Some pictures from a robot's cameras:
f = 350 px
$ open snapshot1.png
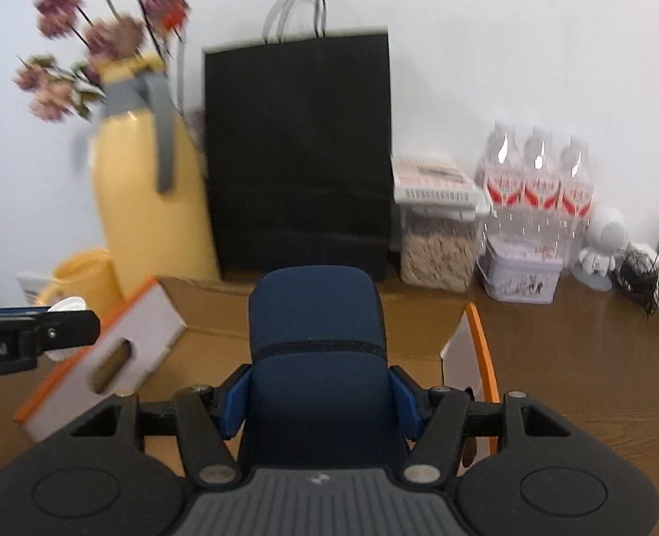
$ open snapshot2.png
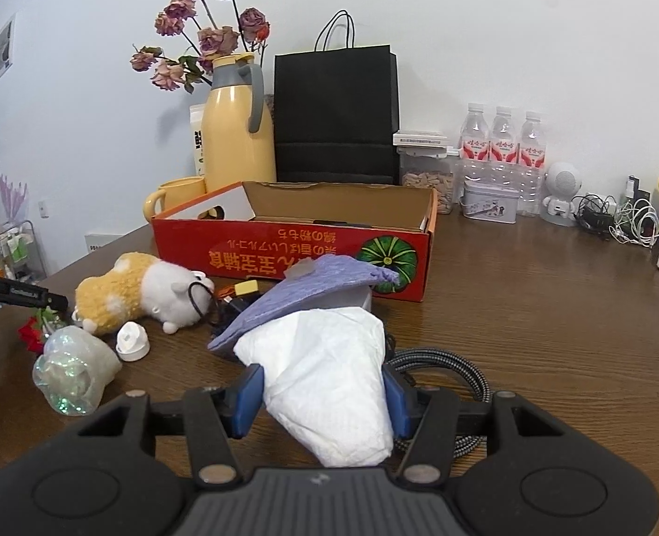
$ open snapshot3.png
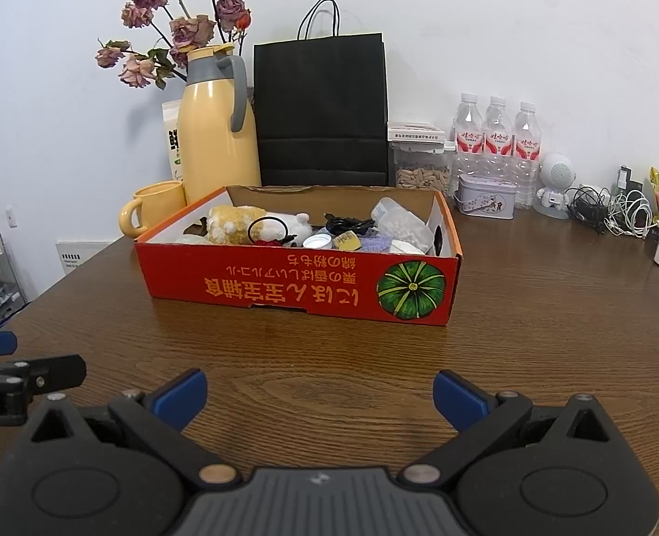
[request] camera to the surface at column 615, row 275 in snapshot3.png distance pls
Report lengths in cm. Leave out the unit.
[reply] 38.6
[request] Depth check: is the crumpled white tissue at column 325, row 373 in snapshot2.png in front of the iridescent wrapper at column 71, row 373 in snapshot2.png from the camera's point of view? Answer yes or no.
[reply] yes
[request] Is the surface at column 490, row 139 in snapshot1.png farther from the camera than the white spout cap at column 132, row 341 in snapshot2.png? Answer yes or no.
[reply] yes
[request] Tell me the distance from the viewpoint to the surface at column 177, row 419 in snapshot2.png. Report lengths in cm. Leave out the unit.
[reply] 8.5
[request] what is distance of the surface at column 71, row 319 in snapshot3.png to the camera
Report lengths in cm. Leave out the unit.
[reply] 32.9
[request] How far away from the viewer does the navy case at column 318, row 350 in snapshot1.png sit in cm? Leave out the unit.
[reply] 12.4
